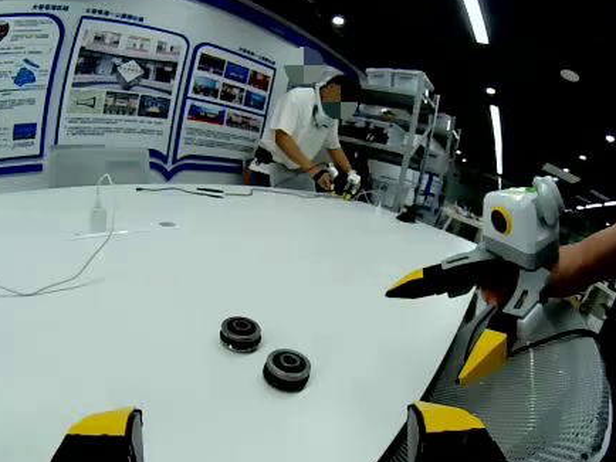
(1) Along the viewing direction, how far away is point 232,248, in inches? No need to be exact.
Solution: 22 inches.
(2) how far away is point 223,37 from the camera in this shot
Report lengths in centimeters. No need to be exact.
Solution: 220 centimeters.
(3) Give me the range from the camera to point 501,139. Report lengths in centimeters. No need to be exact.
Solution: 471 centimeters.
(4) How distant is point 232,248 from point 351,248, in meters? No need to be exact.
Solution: 0.32 meters.
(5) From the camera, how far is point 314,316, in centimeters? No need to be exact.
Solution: 39 centimeters.
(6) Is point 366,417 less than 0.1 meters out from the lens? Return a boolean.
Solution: False
